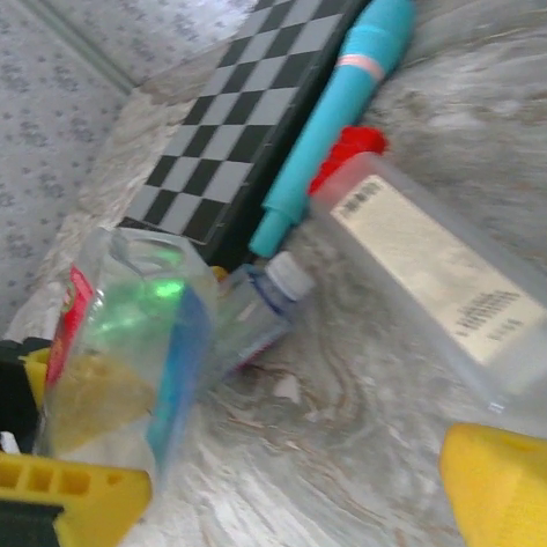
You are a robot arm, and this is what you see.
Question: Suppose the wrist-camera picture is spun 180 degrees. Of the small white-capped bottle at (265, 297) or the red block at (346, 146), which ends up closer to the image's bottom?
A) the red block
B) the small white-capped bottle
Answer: A

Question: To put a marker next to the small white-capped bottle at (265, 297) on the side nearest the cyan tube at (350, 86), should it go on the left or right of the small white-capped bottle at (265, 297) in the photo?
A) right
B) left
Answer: A

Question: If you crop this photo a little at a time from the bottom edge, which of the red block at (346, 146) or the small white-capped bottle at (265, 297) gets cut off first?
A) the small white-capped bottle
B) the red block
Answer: A

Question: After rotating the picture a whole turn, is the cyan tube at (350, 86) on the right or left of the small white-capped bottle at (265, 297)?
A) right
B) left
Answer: A

